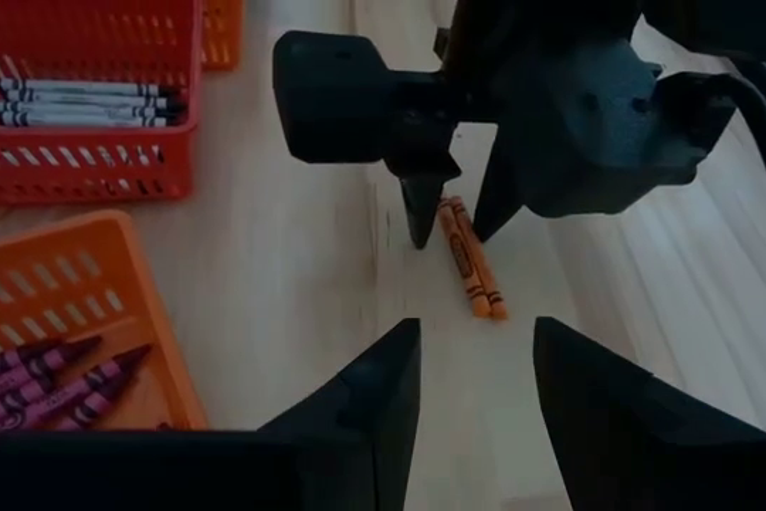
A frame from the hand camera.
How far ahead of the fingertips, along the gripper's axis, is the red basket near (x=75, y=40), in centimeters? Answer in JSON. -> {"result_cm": 17.5}
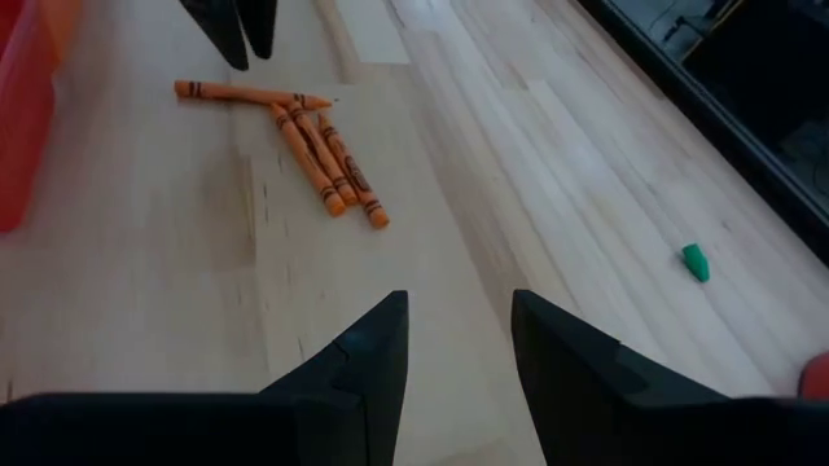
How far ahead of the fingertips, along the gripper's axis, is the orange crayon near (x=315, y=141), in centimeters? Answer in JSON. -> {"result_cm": 15.6}
